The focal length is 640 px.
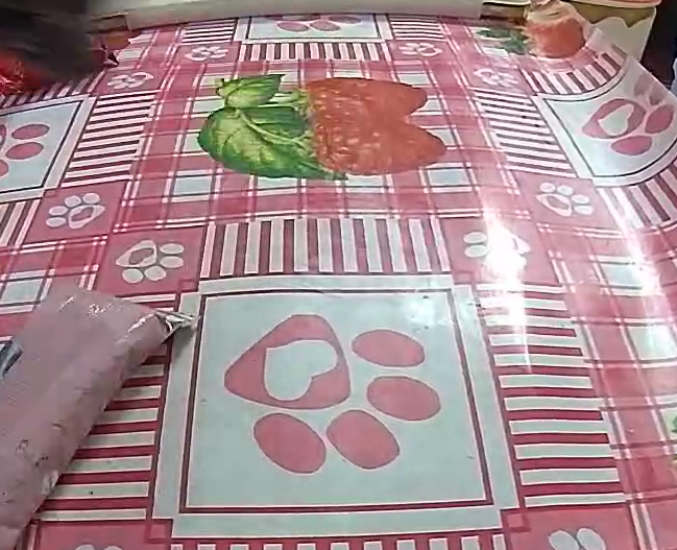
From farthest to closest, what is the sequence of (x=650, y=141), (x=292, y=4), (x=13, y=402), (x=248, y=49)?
(x=292, y=4) → (x=248, y=49) → (x=650, y=141) → (x=13, y=402)

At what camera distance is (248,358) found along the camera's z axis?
0.155 metres

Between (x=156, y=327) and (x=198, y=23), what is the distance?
23.5 cm

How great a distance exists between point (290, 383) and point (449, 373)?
1.50 inches

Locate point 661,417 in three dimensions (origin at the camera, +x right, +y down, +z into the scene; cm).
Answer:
(7.9, 3.1, 14.1)

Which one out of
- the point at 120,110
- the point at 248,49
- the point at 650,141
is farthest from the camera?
the point at 248,49

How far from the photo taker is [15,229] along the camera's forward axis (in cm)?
19.5

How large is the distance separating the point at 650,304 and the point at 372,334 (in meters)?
0.082

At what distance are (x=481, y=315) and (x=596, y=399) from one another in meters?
0.037

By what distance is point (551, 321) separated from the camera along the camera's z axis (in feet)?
0.541

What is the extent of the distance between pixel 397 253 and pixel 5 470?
11.8cm

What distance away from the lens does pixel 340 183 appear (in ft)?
0.688

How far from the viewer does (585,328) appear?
0.164 m

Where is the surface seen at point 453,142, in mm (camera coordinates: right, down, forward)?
(41, -50, 232)

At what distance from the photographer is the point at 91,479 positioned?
5.07 inches

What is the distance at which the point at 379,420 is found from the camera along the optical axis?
0.466 ft

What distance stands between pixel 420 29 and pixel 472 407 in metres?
0.239

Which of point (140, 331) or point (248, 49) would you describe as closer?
point (140, 331)

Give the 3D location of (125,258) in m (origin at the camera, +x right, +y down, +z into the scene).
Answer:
(-0.062, -0.007, 0.183)

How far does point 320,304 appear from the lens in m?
0.169

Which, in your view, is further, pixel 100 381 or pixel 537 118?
pixel 537 118

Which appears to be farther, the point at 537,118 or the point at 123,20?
the point at 123,20

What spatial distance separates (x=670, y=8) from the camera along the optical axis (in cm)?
151.7
